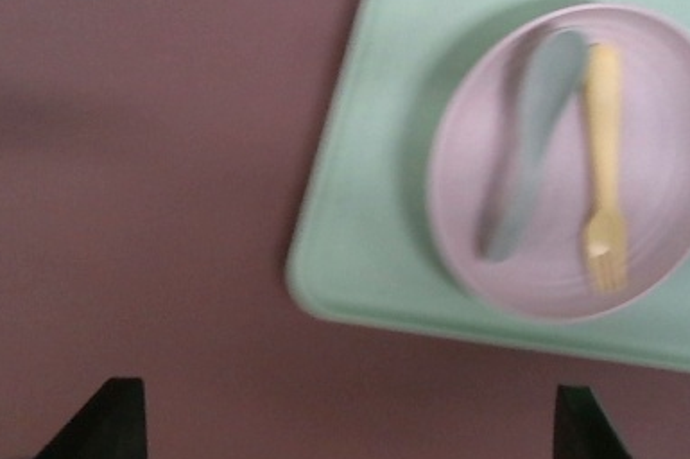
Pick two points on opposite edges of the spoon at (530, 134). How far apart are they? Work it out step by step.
Physical size ≈ 14.3 cm
Opposite edges: (485, 256), (569, 29)
Size in pixels = √((569 - 485)² + (256 - 29)²) = 242 px
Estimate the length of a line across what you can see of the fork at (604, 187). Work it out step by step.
Physical size ≈ 16.0 cm
Opposite edges: (604, 43), (604, 293)
Size in pixels = 293 - 43 = 250 px
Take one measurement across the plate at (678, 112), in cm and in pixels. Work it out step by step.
Physical size ≈ 19.7 cm
Opposite edges: (505, 310), (653, 13)
Size in pixels = √((653 - 505)² + (310 - 13)²) = 332 px
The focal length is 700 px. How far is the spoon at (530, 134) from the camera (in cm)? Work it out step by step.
Distance = focal length · physical size / size in pixels = 700 · 14.3 / 242 = 41.4 cm
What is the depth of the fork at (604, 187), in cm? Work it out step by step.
Distance = focal length · physical size / size in pixels = 700 · 16.0 / 250 = 44.8 cm
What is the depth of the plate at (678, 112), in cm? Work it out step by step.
Distance = focal length · physical size / size in pixels = 700 · 19.7 / 332 = 41.5 cm
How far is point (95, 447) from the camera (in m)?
0.125
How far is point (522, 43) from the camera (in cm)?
39.8
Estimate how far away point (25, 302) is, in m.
0.371
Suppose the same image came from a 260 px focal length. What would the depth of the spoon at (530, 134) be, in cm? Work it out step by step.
Distance = focal length · physical size / size in pixels = 260 · 14.3 / 242 = 15.4 cm
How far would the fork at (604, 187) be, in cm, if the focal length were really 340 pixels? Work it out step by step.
Distance = focal length · physical size / size in pixels = 340 · 16.0 / 250 = 21.8 cm
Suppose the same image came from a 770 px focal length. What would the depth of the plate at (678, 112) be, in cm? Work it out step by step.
Distance = focal length · physical size / size in pixels = 770 · 19.7 / 332 = 45.7 cm
